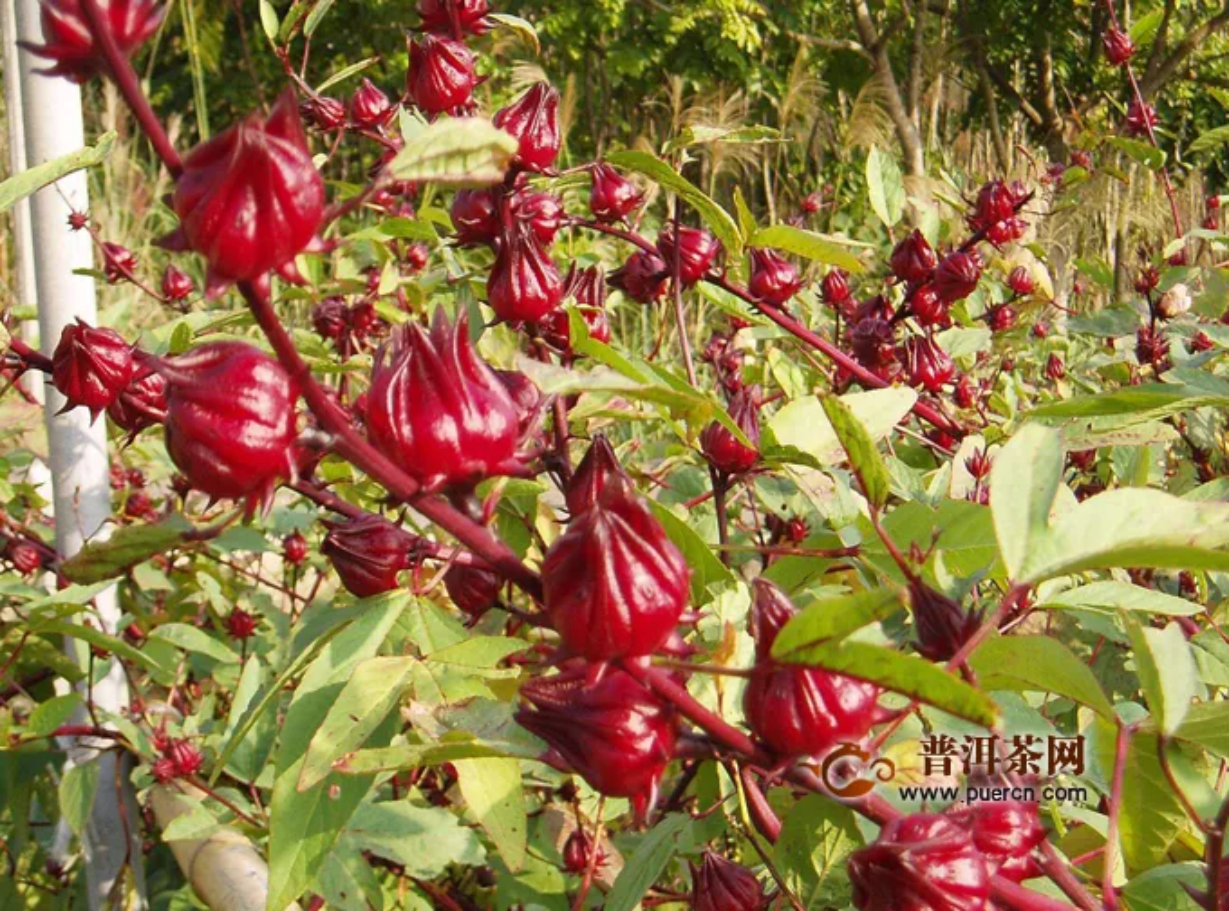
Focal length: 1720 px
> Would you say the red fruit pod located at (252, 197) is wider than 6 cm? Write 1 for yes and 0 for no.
0
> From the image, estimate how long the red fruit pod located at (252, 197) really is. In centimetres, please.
Approximately 5.0 cm.
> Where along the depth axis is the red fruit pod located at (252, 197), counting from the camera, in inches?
Approximately 15.7 in.
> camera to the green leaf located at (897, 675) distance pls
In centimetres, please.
Approximately 39.5 cm.
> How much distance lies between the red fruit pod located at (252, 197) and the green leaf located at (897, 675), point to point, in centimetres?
Approximately 18.5 cm.
